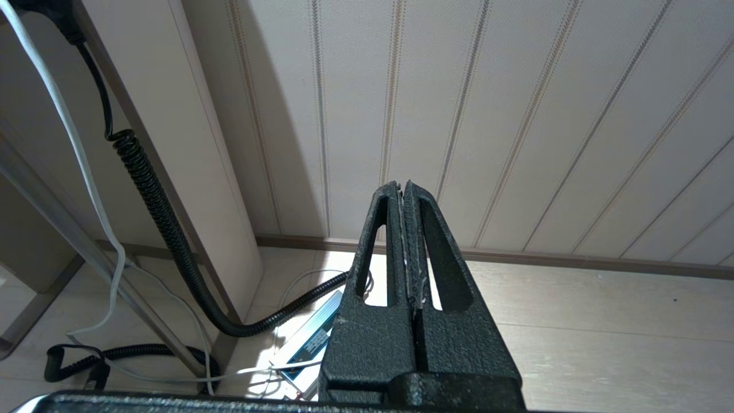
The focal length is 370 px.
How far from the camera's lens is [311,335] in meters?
0.779

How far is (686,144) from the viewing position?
0.627 m

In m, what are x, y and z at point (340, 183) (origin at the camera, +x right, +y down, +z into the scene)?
(-0.060, -0.055, 0.800)

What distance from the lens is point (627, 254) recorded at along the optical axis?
868mm

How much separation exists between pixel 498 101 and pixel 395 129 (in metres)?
0.182

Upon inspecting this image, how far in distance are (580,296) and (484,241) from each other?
0.253 metres

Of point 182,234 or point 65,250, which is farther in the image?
point 65,250

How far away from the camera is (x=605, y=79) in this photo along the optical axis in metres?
0.556

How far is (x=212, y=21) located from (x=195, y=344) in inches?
25.67

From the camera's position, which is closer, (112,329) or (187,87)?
(187,87)

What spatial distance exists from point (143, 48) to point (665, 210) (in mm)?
953

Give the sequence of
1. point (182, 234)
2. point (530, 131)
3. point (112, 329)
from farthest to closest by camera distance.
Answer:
point (112, 329) > point (530, 131) > point (182, 234)

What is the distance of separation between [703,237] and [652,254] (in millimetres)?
101

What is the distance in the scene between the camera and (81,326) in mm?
822

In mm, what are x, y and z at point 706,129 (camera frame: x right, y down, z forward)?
(565, -132, 603)

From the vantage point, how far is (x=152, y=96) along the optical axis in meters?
0.438

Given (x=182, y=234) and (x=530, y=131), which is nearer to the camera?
(x=182, y=234)

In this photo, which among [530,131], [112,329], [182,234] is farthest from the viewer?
[112,329]

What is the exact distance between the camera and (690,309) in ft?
2.744

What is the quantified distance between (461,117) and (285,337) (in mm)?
594

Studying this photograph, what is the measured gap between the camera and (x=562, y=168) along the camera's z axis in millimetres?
694

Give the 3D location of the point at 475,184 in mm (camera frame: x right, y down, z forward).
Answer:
(220, -50, 755)

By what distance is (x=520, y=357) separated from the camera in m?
0.763
